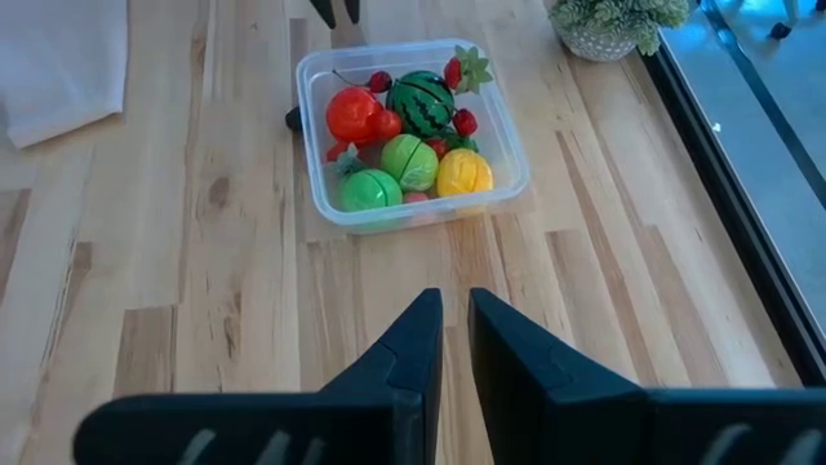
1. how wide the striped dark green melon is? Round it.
2 in
